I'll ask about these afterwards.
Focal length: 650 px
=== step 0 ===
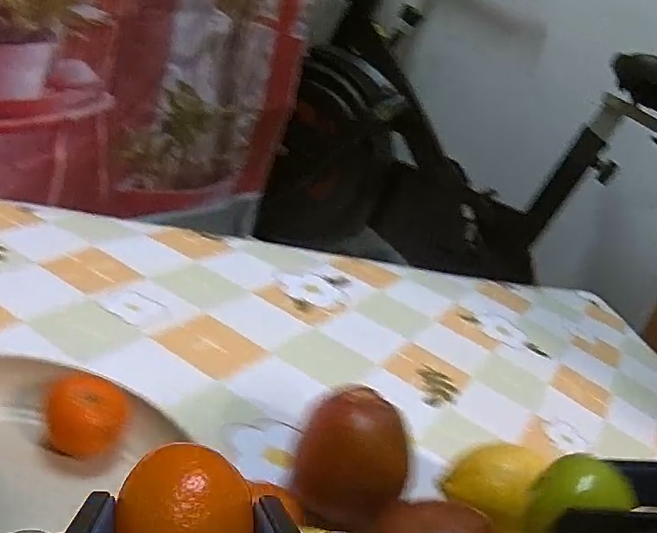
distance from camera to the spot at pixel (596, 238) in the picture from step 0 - 1511 millimeters.
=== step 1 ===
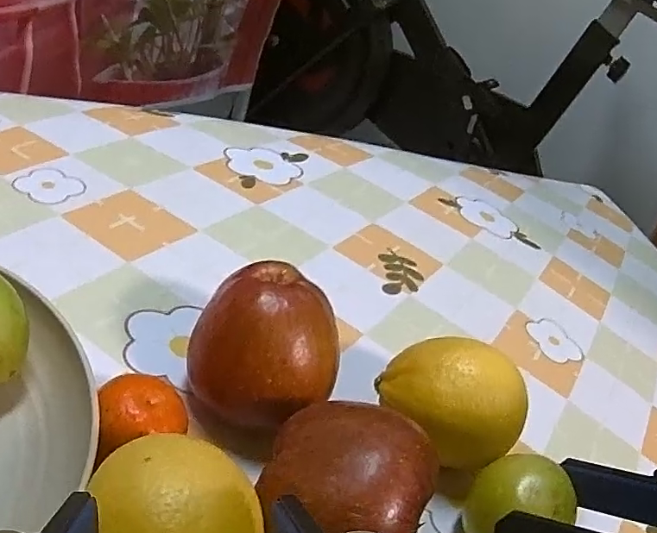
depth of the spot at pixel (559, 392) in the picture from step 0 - 500 millimeters.
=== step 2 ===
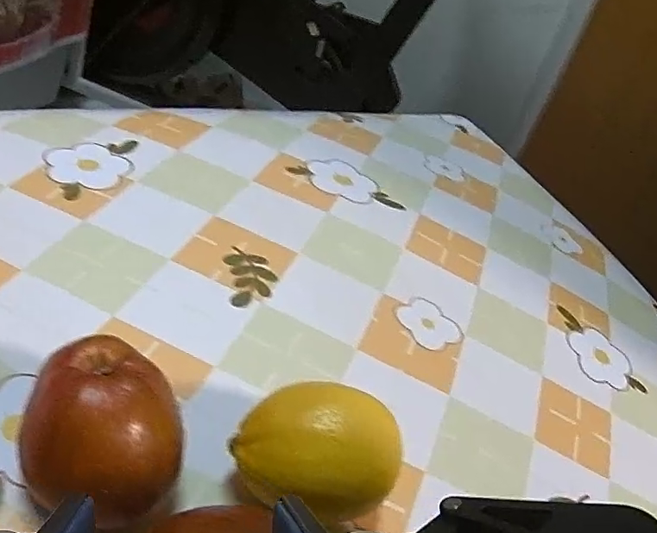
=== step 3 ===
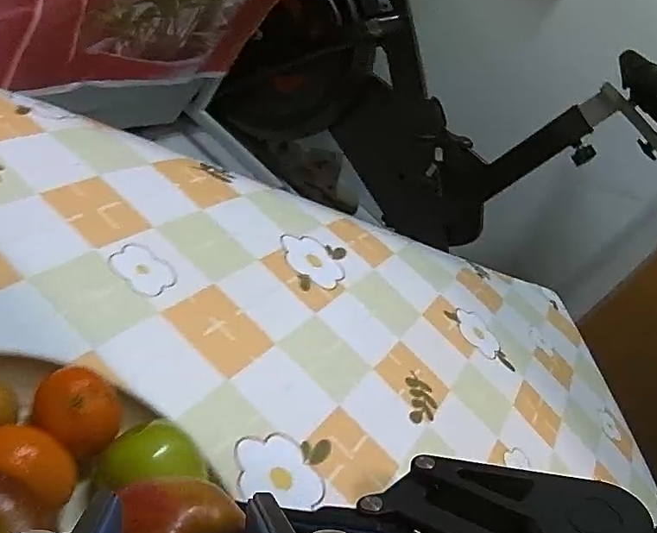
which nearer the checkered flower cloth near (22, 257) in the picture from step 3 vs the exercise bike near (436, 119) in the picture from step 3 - The checkered flower cloth.
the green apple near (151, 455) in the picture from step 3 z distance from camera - 235 millimeters.
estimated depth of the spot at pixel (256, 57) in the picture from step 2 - 1313 millimeters.
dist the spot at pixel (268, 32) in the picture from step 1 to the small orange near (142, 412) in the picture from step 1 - 1275 millimeters.
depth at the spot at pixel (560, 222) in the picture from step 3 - 1554 millimeters.
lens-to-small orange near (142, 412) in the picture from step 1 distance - 211 millimeters.
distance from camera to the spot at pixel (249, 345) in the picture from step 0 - 417 millimeters.
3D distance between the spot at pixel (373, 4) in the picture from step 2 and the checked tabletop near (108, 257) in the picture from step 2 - 1259 millimeters.
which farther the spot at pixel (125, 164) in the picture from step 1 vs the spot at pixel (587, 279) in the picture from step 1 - The spot at pixel (587, 279) in the picture from step 1.
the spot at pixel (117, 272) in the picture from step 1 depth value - 309 millimeters.
